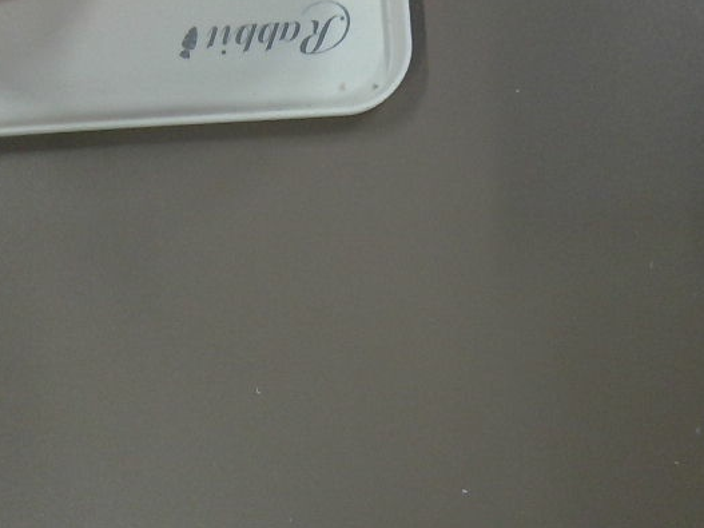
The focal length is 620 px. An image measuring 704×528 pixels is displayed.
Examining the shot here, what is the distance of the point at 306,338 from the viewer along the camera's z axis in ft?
1.02

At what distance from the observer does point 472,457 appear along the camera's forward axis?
310 mm

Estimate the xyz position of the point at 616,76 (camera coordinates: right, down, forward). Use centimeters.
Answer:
(13.6, -9.6, 32.0)

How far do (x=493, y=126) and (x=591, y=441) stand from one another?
0.17 m

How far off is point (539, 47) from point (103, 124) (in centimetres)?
22.5

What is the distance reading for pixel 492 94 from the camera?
12.58 inches

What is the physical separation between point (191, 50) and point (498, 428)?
0.24m

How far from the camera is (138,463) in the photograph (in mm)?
309

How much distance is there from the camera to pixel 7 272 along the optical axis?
31.4 centimetres

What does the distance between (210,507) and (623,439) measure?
0.688 feet

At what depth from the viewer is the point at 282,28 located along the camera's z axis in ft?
1.03

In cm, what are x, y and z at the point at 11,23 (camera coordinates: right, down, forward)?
(-17.0, -12.0, 31.3)

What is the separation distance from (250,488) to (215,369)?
2.43 inches

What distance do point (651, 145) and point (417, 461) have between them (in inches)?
7.89

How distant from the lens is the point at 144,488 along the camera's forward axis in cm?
30.8

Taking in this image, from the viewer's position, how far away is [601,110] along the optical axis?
1.048 feet

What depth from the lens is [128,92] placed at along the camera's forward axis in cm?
31.2

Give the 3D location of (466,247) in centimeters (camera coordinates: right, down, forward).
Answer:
(5.8, -0.8, 31.5)
